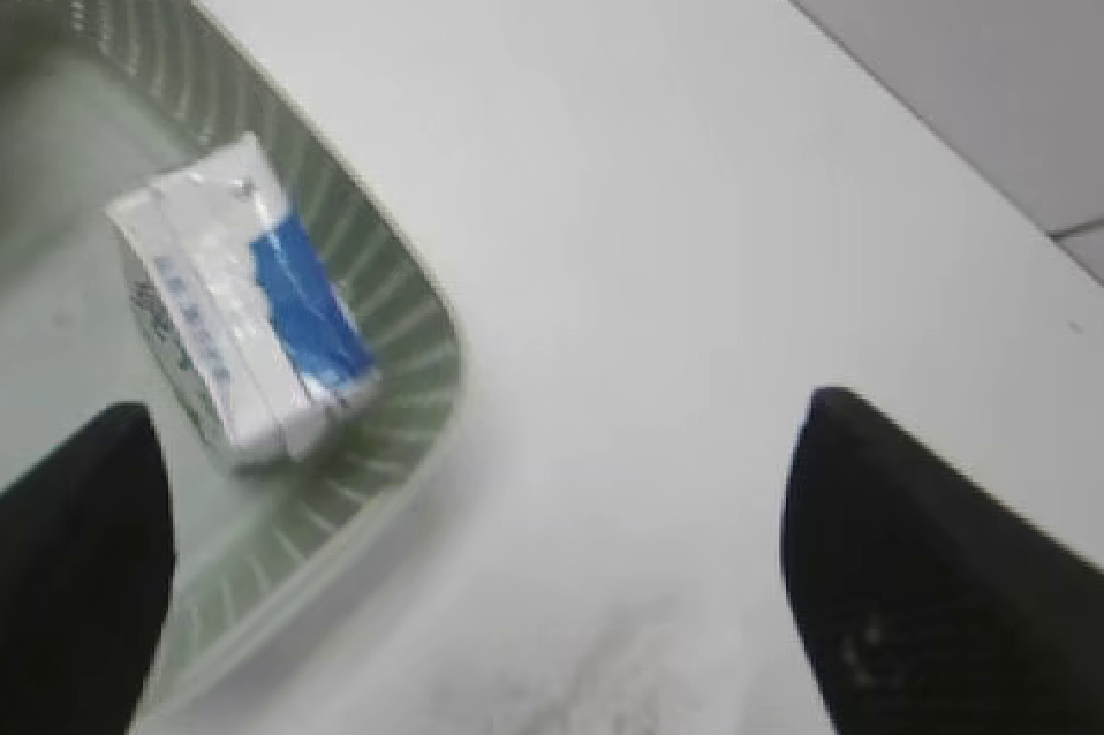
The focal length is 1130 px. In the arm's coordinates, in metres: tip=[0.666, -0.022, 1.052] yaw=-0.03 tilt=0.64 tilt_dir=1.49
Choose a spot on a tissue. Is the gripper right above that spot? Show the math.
Tissue: at (621, 724)
Where the gripper would land: (444, 494)
Error right in the image: about 0.056 m
Error up in the image: about -0.072 m
Image right, in the arm's axes = (cos(yaw), sin(yaw)) = (cos(-0.03), sin(-0.03)) = (1.000, -0.030)
Image up, in the arm's axes = (-sin(yaw), cos(yaw)) = (0.030, 1.000)
Move = error right * image right + error up * image up = 0.056 * (1.000, -0.030) + (-0.072) * (0.030, 1.000) = (0.054, -0.074) m
New position = tip + move = (0.666, -0.022) + (0.054, -0.074) = (0.720, -0.096) m
Length of the move = sqrt(0.054^2 + (-0.074)^2) = 0.092 m
Lined up (within 0.02 m)? 0.092 >= 0.02, so no
